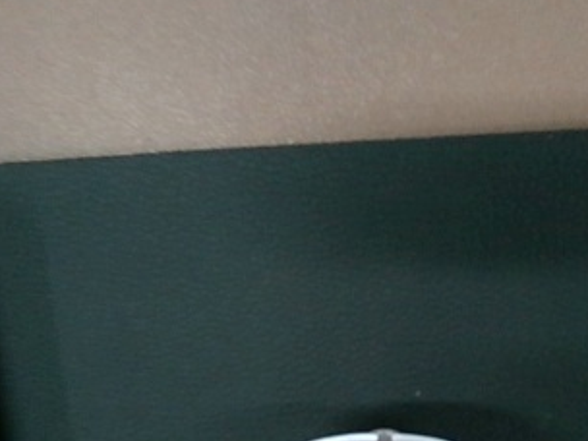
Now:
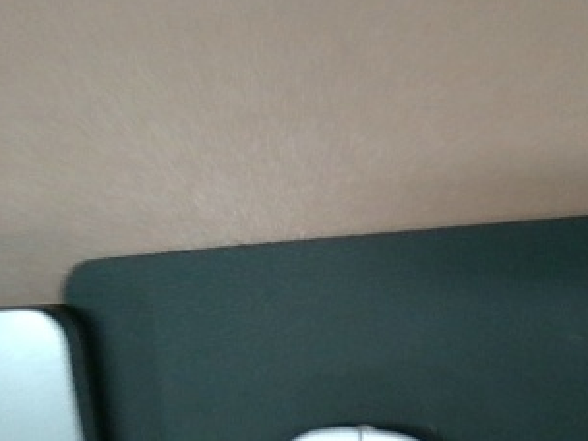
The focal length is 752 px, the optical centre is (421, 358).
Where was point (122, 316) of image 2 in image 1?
[11, 237]
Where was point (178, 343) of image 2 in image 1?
[85, 277]
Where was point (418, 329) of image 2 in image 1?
[403, 273]
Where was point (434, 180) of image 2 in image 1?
[433, 75]
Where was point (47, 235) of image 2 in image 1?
out of view
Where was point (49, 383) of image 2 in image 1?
out of view
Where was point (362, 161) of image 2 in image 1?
[339, 43]
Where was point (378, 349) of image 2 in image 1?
[349, 296]
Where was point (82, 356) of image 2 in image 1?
out of view
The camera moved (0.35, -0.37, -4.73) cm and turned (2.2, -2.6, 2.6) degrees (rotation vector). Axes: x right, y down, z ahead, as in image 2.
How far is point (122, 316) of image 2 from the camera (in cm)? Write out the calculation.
Same point in image 1: (11, 237)
Lens distortion: small
Corrected for the turn = (11, 237) rotated by (-2.2, 2.6, -2.6) degrees = (52, 286)
Disparity in x = 52 − 122 = -70 px
Pixels from centre = 52 − 421 = -369 px
Depth = (focal length × move right − pixels from centre × move ahead) / disparity = (752 × 0.35 − (-369) × (-4.73)) / (-70) = (263.2 − 1745.37) / (-70) = -1482.17 / (-70) = 21.2 cm
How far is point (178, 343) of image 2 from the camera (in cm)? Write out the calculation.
Same point in image 1: (85, 277)
Lens distortion: small
Corrected for the turn = (85, 277) rotated by (-2.2, 2.6, -2.6) degrees = (123, 322)
Disparity in x = 123 − 178 = -55 px
Pixels from centre = 123 − 421 = -298 px
Depth = (focal length × move right − pixels from centre × move ahead) / disparity = (752 × 0.35 − (-298) × (-4.73)) / (-55) = (263.2 − 1409.54) / (-55) = -1146.34 / (-55) = 20.8 cm
